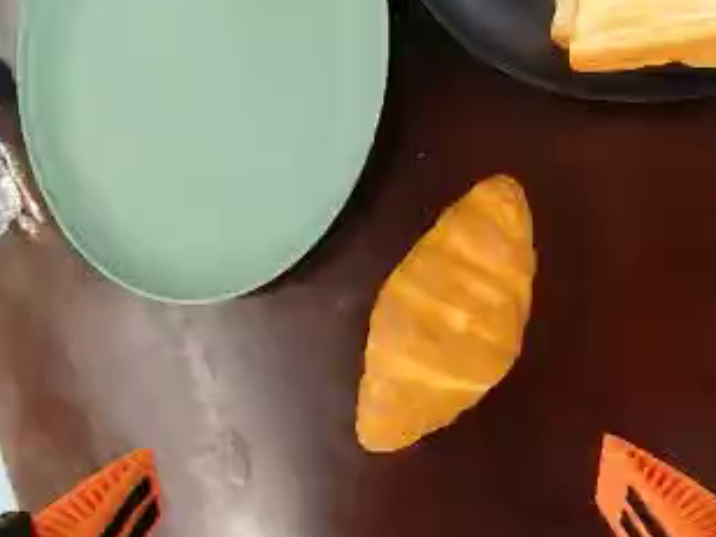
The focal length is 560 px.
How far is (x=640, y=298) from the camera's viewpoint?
9.40 inches

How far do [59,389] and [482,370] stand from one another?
32.3 cm

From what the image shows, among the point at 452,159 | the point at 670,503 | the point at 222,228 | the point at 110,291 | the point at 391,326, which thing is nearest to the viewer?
the point at 670,503

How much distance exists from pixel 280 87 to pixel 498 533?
259mm

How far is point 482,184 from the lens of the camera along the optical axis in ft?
0.82

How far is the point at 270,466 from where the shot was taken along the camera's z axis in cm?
32.8

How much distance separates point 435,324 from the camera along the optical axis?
0.23 meters

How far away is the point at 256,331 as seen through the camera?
12.97 inches

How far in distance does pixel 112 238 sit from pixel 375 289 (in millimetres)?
176

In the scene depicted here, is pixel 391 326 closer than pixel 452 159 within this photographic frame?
Yes

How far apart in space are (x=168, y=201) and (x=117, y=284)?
0.07m

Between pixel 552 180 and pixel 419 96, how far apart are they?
0.254 feet

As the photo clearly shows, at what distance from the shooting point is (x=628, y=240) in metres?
0.24

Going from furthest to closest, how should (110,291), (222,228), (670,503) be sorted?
(110,291), (222,228), (670,503)

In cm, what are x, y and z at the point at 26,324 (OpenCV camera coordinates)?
(-24.4, 4.2, 41.9)

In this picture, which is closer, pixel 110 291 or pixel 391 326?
pixel 391 326

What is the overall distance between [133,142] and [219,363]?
0.473ft

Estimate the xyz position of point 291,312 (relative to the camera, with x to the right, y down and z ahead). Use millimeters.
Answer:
(-38, 26, 319)

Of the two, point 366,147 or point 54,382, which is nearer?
point 366,147

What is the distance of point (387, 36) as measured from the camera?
0.897 feet

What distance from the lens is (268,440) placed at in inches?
12.90

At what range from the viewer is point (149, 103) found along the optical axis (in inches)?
13.89

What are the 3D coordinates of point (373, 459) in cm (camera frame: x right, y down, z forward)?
(0.8, 10.5, 29.7)
